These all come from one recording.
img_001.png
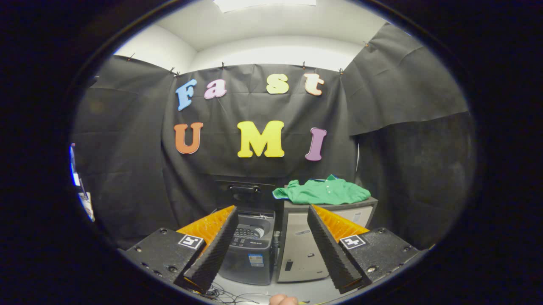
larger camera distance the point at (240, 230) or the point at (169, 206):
The point at (169, 206)
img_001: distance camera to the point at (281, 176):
1063 millimeters
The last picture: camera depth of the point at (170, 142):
1006 millimeters
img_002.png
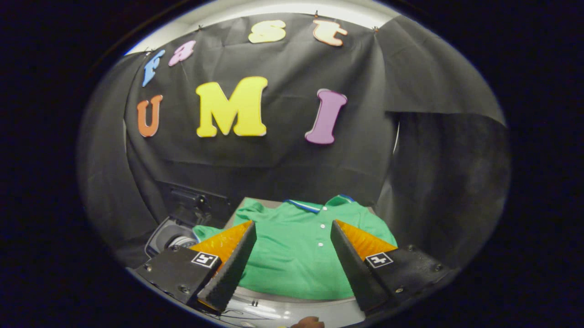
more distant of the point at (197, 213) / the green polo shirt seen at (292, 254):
The point at (197, 213)
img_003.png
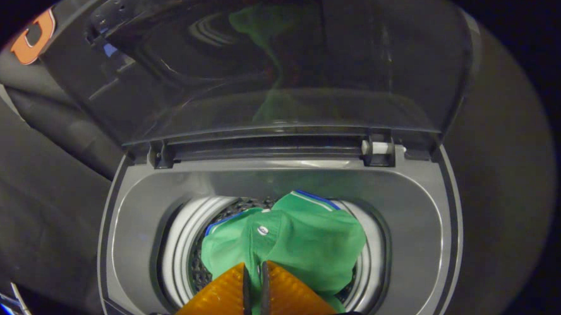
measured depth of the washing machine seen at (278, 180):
199 millimeters
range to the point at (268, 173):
190 millimeters
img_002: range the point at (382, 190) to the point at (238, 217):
690 millimeters
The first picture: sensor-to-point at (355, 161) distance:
997 millimeters
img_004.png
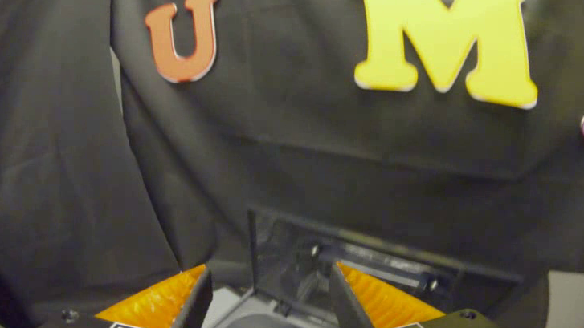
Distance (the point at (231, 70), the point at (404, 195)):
534 millimeters
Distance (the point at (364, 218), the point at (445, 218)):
209 millimeters
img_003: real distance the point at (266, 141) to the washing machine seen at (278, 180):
46 millimeters
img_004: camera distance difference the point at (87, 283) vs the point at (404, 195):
191 millimeters
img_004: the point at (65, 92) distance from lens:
579 millimeters
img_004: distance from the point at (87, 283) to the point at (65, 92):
917 millimeters
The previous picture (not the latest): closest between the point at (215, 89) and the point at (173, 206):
The point at (215, 89)
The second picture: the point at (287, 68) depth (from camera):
509 millimeters
